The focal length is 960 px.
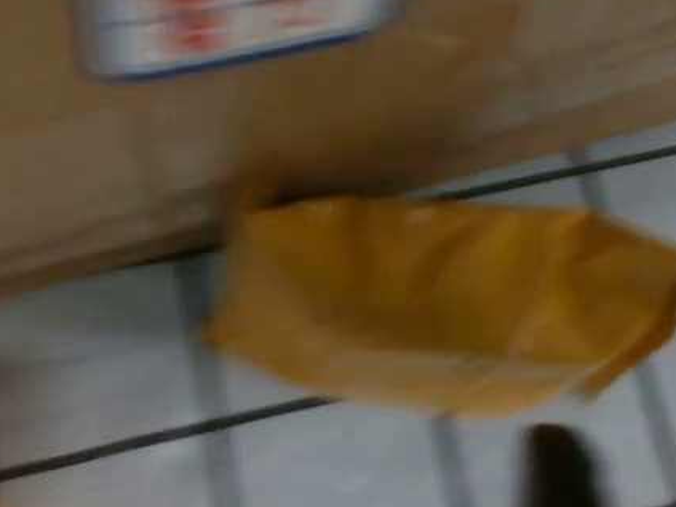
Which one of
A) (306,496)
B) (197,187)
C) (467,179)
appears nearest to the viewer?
(197,187)

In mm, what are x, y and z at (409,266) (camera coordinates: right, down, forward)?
(13, 2, 169)

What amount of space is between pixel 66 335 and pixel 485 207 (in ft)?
0.317

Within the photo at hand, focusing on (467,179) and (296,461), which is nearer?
(296,461)

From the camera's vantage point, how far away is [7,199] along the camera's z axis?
0.158m

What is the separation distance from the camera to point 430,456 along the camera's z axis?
21.0cm

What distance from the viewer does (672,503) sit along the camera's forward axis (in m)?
0.090

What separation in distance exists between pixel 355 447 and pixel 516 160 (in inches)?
3.05

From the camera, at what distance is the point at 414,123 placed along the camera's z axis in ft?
0.588

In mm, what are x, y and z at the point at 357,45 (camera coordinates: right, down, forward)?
(3, -30, 139)

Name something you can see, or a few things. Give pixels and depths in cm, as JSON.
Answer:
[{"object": "small orange packet", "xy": [445, 304], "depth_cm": 16.6}]

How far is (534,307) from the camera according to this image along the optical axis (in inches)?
6.38

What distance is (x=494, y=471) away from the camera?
0.210 meters

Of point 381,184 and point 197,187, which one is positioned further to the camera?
point 381,184

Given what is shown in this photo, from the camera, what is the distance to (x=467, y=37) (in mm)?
148

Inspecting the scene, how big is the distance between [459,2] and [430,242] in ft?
0.156

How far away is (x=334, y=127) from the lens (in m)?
0.169

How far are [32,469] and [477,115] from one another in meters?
0.114
